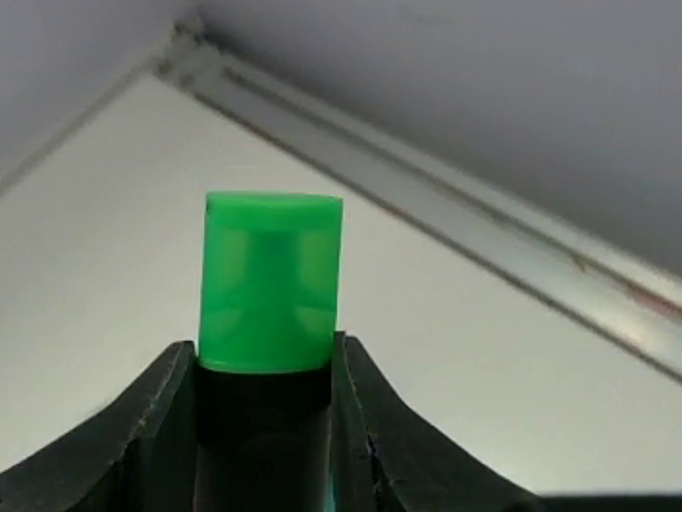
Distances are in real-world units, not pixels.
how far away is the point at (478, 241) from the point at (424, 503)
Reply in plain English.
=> As the crow flies, the point at (424, 503) to the point at (478, 241) is 330 millimeters.
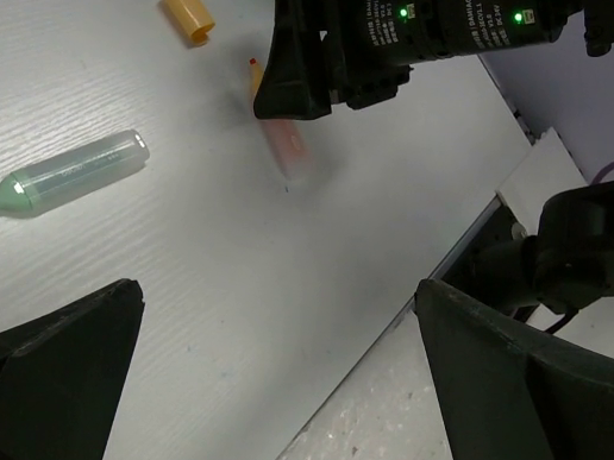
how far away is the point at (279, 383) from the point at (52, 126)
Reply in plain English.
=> As the crow flies, the point at (52, 126) to the point at (279, 383) is 221 millimeters.
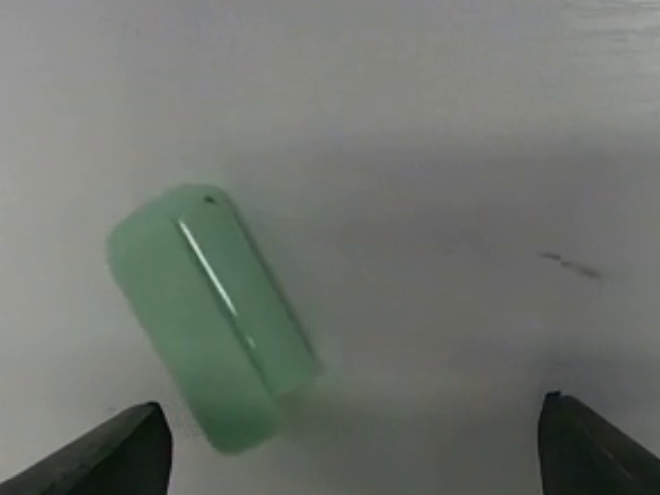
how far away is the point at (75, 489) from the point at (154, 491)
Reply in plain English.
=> As the crow flies, the point at (154, 491) to the point at (75, 489) is 35 millimeters.
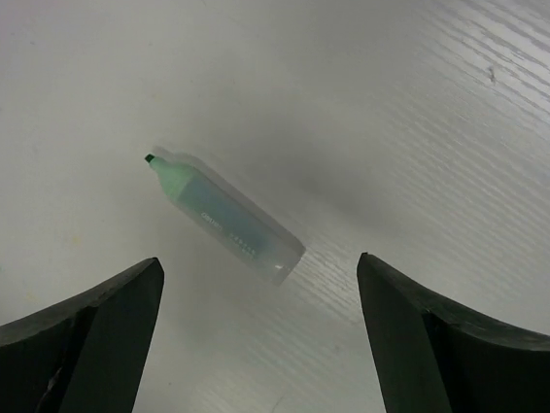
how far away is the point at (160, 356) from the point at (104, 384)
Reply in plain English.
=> As the crow flies, the point at (104, 384) to the point at (160, 356) is 178 millimeters.
